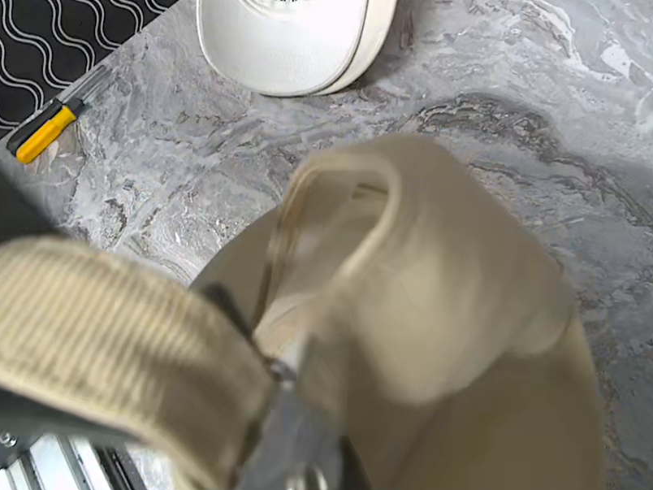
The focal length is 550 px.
The z-distance from the camera to point column 593, row 262 is 395 mm.
The depth of point column 425, row 19 is 547 mm.
The real-world distance between point column 573, row 240 and point column 478, row 170 is approximately 88 mm.
The direct distance between point column 425, row 19 and point column 327, row 117 works out to 149 mm.
Along the camera's viewing axis, point column 573, row 240 is 405 mm out.
Relative to the camera, point column 643, row 97 sits at a depth of 447 mm.
Of point column 179, row 76 and point column 478, row 170, the one nearer the lens is point column 478, row 170.
As the crow flies, point column 593, row 262 to point column 643, row 97 is 153 mm.
